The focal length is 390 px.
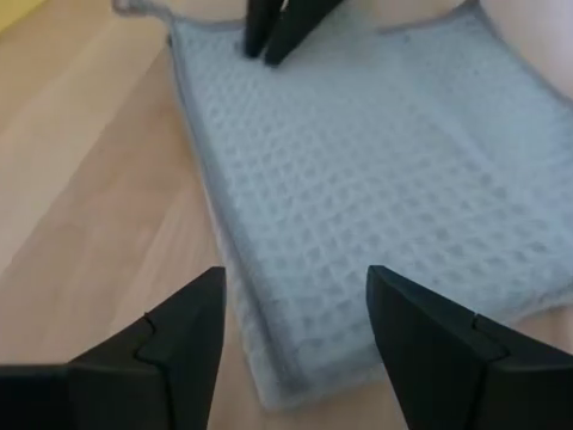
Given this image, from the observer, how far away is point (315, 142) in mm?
169

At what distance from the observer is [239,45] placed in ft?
0.66

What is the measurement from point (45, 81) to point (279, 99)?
4.96 inches

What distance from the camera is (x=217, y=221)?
0.491 feet

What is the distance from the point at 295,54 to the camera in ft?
0.65

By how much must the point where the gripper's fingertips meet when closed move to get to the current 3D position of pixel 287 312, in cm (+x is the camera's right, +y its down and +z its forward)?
(-0.3, 1.2, 1.7)

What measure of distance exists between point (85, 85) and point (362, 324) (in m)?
0.18

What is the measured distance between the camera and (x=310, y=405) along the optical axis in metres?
0.12

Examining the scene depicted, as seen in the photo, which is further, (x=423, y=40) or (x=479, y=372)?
(x=423, y=40)

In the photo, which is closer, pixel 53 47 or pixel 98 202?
pixel 98 202

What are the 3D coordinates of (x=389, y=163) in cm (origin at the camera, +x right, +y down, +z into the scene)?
(4.3, -2.2, 16.5)

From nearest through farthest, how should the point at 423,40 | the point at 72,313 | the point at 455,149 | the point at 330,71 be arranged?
the point at 72,313, the point at 455,149, the point at 330,71, the point at 423,40

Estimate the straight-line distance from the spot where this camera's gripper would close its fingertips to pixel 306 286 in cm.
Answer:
2.3

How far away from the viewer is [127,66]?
0.21 metres

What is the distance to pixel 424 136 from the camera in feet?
0.57

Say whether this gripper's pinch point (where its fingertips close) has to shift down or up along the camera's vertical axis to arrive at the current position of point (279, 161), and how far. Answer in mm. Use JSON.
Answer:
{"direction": "up", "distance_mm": 42}

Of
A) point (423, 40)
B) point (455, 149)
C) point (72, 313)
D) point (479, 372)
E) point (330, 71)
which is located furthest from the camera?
point (423, 40)

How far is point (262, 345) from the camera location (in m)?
0.12

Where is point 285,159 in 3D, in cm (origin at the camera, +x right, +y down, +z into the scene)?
(-0.1, -2.3, 16.4)

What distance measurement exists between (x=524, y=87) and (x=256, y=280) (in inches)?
6.64

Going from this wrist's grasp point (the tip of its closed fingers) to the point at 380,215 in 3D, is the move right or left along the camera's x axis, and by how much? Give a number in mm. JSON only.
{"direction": "right", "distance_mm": 32}

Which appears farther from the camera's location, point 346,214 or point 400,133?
point 400,133

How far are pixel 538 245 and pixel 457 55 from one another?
118 mm

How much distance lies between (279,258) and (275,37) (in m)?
0.11

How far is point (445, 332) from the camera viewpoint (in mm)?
70

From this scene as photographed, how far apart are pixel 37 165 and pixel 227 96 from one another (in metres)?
0.09

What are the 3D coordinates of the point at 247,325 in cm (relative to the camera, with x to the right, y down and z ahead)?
(-1.3, 3.7, 12.7)
